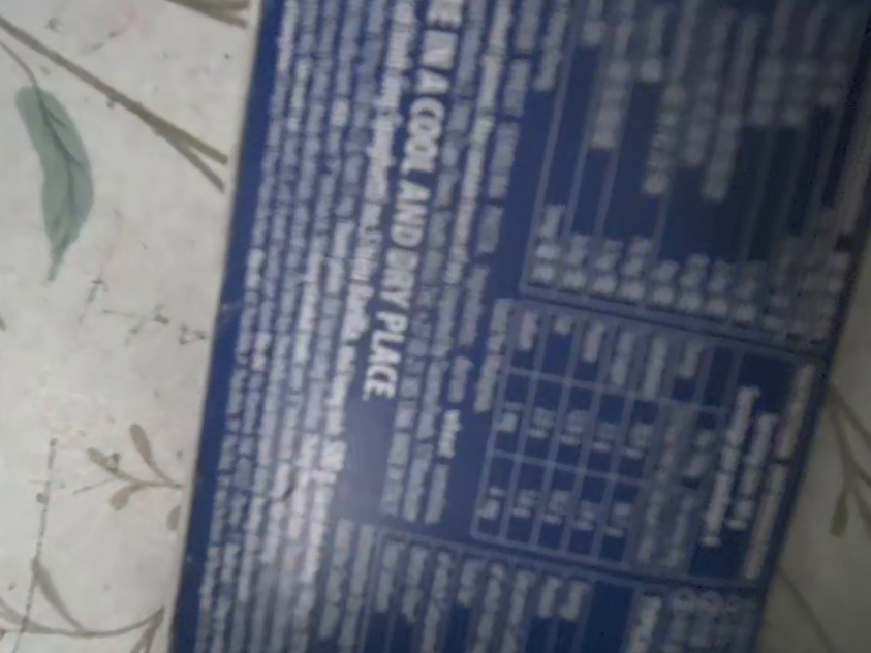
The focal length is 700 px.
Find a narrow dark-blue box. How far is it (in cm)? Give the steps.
Position in the image: (500, 403)
Opposite edges: (210, 384), (803, 466)
Size in the image = sqrt((803 - 210)^2 + (466 - 384)^2) = 599 px
True size ≈ 6.5 cm
Distance = focal length * true size / size in the image = 700 * 6.5 / 599 = 7.6 cm
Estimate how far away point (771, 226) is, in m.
0.069
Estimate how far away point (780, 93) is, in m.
0.067
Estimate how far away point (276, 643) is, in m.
0.078
